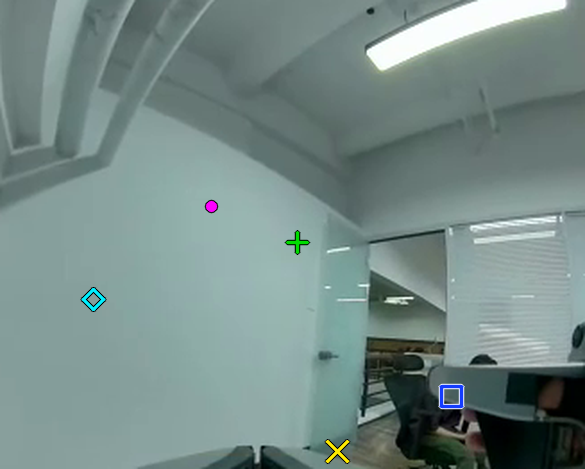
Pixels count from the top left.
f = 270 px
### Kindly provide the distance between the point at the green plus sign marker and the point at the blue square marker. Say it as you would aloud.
Two hundred nineteen centimetres.

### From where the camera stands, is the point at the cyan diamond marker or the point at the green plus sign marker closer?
The point at the cyan diamond marker.

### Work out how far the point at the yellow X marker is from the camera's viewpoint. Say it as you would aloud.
Two hundred one centimetres.

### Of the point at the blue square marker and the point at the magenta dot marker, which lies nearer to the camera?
The point at the blue square marker.

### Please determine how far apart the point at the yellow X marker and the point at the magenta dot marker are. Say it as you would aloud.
Two hundred forty-four centimetres.

